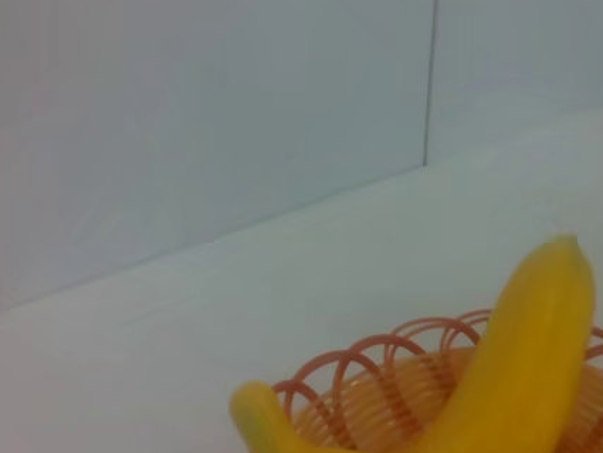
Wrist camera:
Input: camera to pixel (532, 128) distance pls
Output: 32.0 inches.
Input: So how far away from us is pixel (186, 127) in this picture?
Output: 20.1 inches.
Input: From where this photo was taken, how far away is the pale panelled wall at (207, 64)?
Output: 20.0 inches.
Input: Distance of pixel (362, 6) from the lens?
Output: 23.2 inches.
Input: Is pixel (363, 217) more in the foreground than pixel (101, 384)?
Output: Nope.
